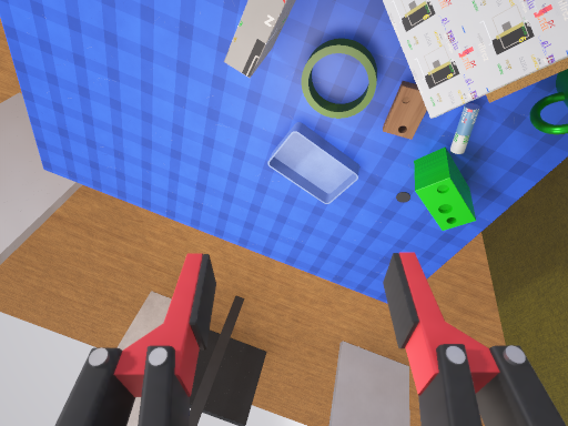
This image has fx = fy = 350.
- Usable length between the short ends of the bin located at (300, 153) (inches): 4.7
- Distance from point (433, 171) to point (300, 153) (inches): 7.8
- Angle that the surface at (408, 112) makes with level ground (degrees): 0
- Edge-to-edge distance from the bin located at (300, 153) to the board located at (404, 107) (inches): 2.8
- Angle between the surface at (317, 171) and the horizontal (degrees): 0
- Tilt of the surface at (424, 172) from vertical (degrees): 0
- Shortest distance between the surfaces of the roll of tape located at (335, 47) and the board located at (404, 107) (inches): 1.2
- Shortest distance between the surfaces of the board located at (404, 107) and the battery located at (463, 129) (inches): 1.6
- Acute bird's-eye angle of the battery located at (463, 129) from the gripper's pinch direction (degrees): 87
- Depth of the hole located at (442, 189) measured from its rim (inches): 0.2
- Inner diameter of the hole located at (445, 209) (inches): 0.7
